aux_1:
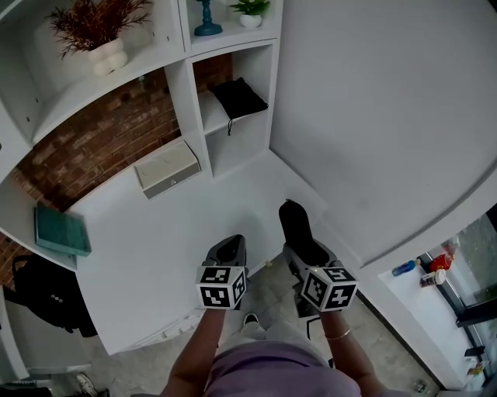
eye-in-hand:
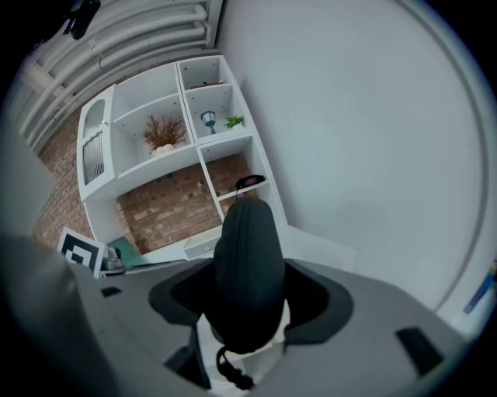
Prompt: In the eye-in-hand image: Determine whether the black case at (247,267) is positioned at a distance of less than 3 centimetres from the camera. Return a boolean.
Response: false

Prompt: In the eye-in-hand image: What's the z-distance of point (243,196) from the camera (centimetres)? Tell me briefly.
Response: The camera sees point (243,196) at a depth of 84.8 centimetres.

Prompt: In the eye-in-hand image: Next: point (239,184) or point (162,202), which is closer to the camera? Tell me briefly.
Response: Of point (239,184) and point (162,202), nearest the camera position is point (239,184).

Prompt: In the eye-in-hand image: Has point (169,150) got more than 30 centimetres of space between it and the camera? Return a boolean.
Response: true

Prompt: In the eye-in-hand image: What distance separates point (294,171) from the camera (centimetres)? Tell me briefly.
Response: Relative to the camera, point (294,171) sits at a depth of 60.7 centimetres.

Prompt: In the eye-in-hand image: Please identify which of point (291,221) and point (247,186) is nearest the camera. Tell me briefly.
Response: Comparing how far point (291,221) and point (247,186) are from the camera, the nearer is point (247,186).

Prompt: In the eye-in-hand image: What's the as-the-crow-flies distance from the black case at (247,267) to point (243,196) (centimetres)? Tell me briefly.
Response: A string stretched from the black case at (247,267) to point (243,196) would measure 77.8 centimetres.

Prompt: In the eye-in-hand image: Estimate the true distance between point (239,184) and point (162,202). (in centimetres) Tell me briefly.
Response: Between point (239,184) and point (162,202), the distance is 56.3 centimetres.

